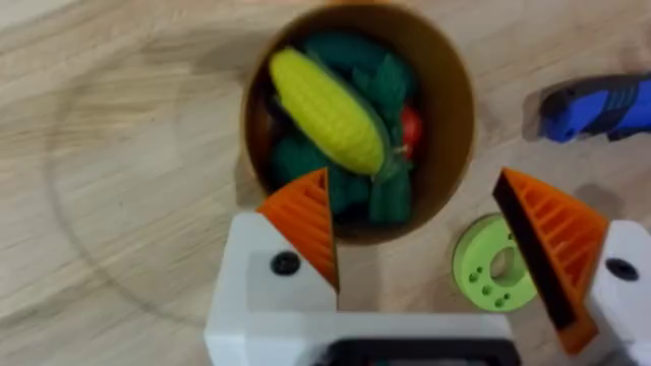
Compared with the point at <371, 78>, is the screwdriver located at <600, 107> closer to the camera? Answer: no
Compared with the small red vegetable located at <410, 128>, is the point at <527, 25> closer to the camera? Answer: no
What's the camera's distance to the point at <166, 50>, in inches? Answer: 11.4 inches
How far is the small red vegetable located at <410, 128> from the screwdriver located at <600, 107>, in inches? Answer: 6.7 inches
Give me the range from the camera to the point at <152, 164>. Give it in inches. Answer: 11.8 inches
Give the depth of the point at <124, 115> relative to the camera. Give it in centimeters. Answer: 29.1 centimeters
